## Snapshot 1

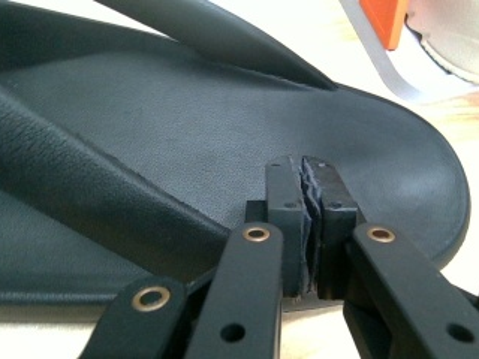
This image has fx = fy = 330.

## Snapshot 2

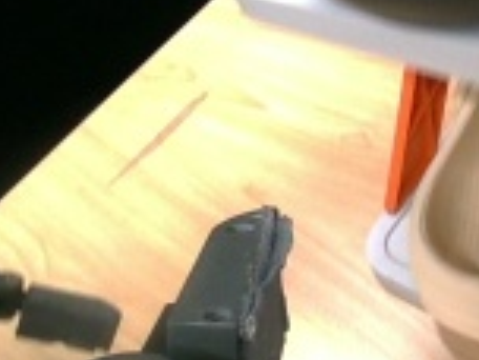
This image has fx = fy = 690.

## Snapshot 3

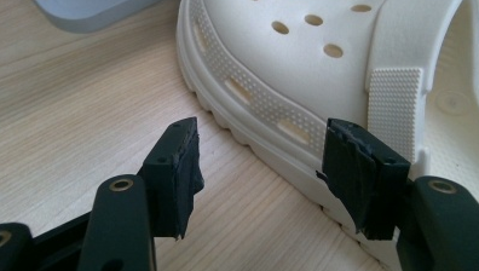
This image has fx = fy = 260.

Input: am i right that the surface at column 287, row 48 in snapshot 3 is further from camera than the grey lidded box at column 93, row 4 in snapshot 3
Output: No.
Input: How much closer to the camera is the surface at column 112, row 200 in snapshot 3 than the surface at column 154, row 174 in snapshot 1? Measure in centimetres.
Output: 6.3 cm.
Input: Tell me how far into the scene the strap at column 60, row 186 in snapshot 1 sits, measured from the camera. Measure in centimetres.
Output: 8.5 cm.
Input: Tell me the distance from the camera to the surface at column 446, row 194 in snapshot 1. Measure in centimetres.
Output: 14.8 cm.
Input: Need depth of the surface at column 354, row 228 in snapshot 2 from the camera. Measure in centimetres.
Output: 34.9 cm.
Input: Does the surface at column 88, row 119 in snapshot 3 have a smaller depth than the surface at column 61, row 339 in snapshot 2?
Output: Yes.
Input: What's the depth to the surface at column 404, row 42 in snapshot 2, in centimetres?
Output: 17.1 cm.
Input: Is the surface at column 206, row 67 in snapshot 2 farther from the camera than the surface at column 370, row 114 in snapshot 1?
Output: Yes.
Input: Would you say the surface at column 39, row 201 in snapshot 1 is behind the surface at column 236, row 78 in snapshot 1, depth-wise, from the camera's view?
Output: No.
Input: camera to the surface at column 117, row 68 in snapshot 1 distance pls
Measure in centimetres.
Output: 14.8 cm.
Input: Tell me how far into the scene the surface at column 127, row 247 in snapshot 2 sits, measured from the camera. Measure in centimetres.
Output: 41.0 cm.
